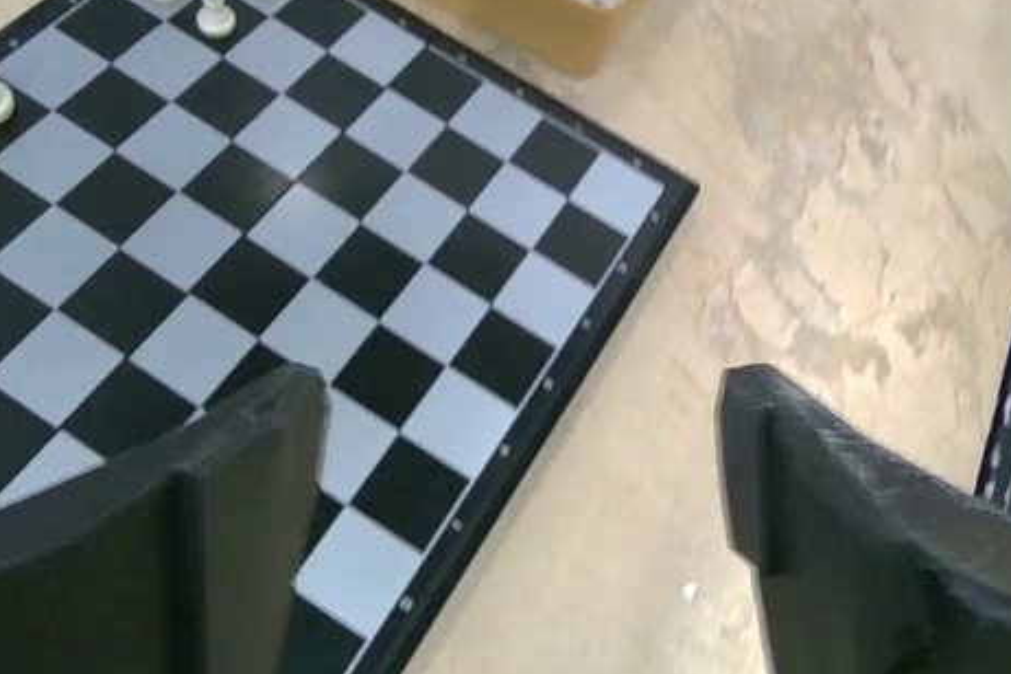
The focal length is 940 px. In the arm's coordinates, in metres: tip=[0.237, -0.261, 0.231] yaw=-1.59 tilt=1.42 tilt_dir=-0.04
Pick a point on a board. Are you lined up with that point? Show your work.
Board: at (294, 191)
Where the gripper would land, going straight down: (439, 641)
Offset right in the picture ≈ -0.075 m
Offset up in the picture ≈ 0.163 m
Picture right, in the arm's axes = (cos(yaw), sin(yaw)) = (cos(-1.59), sin(-1.59)) = (-0.019, -1.000)
Picture up, in the arm's axes = (-sin(yaw), cos(yaw)) = (1.000, -0.019)
Move = offset right × picture right + offset up × picture up = -0.075 × (-0.019, -1.000) + 0.163 × (1.000, -0.019) = (0.164, 0.072) m
Goal = tip + move = (0.237, -0.261) + (0.164, 0.072) = (0.401, -0.189) m
Length of the move = √(0.164² + 0.072²) = 0.179 m
Lined up (within 0.02 m)? 0.179 ≥ 0.02, so no
